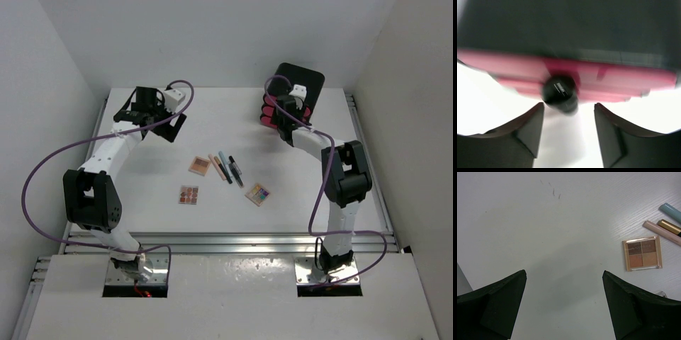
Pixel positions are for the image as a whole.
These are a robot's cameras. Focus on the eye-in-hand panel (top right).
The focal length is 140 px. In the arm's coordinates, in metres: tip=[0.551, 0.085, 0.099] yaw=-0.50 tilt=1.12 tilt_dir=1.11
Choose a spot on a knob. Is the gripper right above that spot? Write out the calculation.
Knob: at (560, 94)
Where the gripper would land: (568, 105)
Gap right in the image ≈ -0.002 m
Gap up in the image ≈ 0.002 m
Image right, in the arm's axes = (cos(yaw), sin(yaw)) = (cos(-0.50), sin(-0.50)) = (0.878, -0.479)
Image up, in the arm's axes = (-sin(yaw), cos(yaw)) = (0.479, 0.878)
Move = gap right * image right + gap up * image up = -0.002 * (0.878, -0.479) + 0.002 * (0.479, 0.878) = (-0.001, 0.003) m
Goal = tip + move = (0.551, 0.085) + (-0.001, 0.003) = (0.550, 0.088) m
Length of the move = sqrt((-0.001)^2 + 0.003^2) = 0.003 m
Lined up (within 0.02 m)? 0.003 < 0.02, so yes
